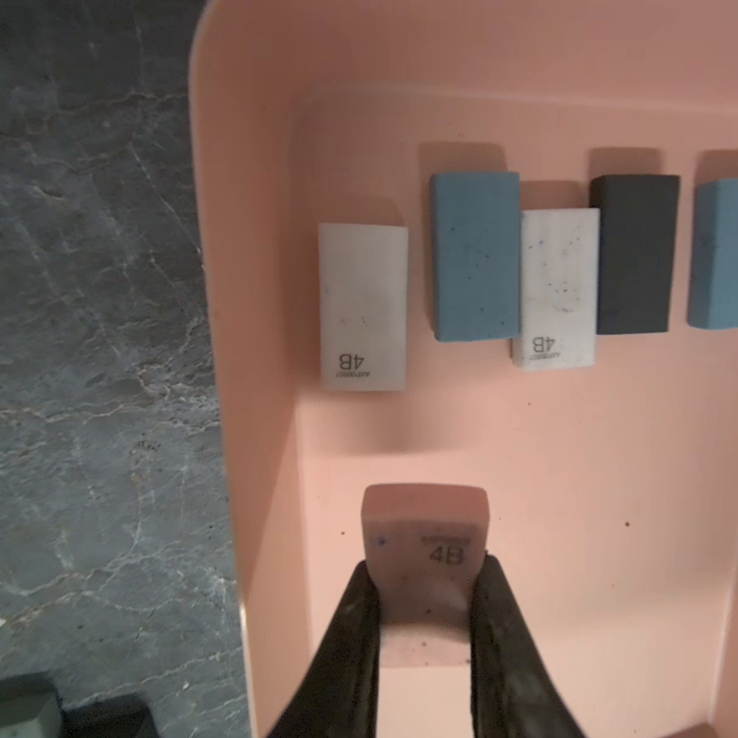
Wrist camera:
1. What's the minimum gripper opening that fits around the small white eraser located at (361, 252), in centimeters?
2.4 cm
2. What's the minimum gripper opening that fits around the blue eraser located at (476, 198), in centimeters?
2.4 cm
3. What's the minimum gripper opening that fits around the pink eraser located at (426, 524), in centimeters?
2.1 cm
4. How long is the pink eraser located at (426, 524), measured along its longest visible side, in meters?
0.038 m
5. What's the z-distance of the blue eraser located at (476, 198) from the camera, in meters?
0.112 m
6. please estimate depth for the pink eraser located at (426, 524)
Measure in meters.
0.077 m
